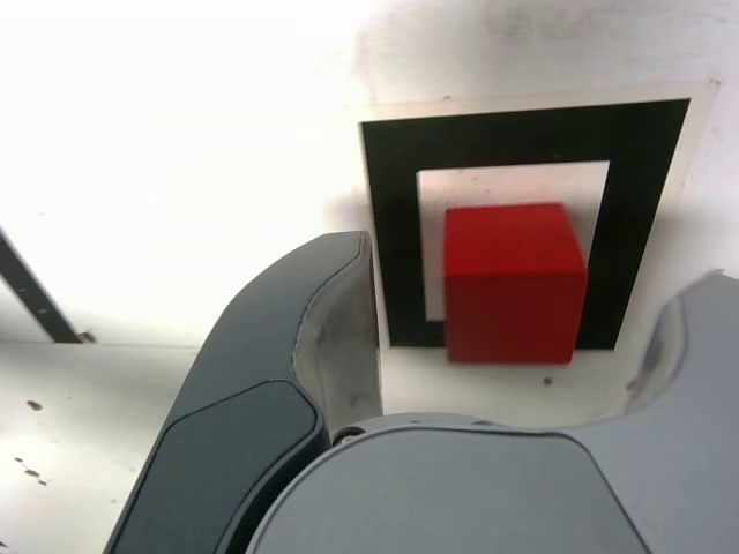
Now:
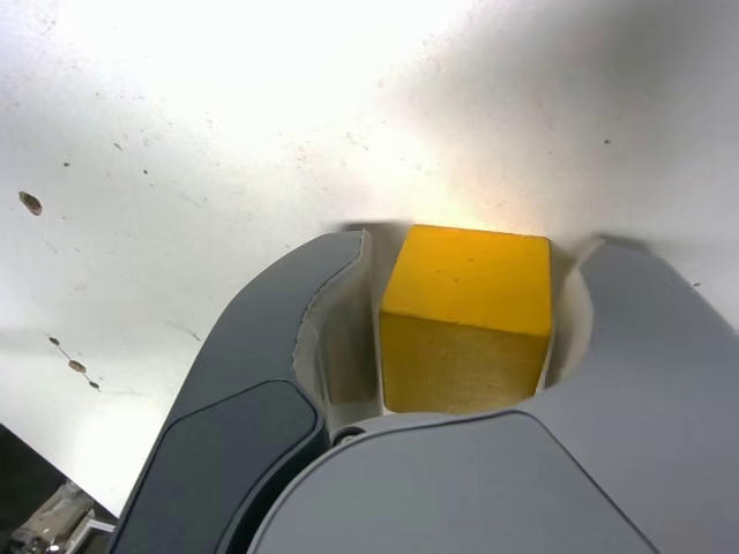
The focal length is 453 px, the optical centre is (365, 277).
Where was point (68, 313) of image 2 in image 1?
[39, 449]
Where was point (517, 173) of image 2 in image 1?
hidden
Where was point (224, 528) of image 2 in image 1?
on the gripper
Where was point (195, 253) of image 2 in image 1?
[141, 440]
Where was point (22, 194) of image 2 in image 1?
[30, 401]
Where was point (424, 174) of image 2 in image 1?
hidden
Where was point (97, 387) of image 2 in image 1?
[45, 484]
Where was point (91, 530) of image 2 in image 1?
out of view
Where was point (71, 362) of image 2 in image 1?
[27, 470]
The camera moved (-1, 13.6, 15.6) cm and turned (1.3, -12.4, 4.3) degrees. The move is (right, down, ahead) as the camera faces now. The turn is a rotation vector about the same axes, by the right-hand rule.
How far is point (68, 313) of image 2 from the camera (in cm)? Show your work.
Match in image 1: (39, 449)
Lens distortion: small
With the camera's turn undone = (39, 449) rotated by (-1.3, 12.4, -4.3) degrees = (179, 459)
Parallax in y = 459 − 313 = 146 px
Pixels from centre = 459 − 277 = 182 px
Depth = (focal length × move down − pixels from centre × move ahead) ÷ parallax = (453 × 13.6 − 182 × 15.6) ÷ 146 = (6160.8 − 2839.2) ÷ 146 = 3321.6 ÷ 146 = 22.8 cm
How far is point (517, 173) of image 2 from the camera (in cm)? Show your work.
Match in image 1: hidden, so can't triangulate
Estimated depth ≈ 11.9 cm
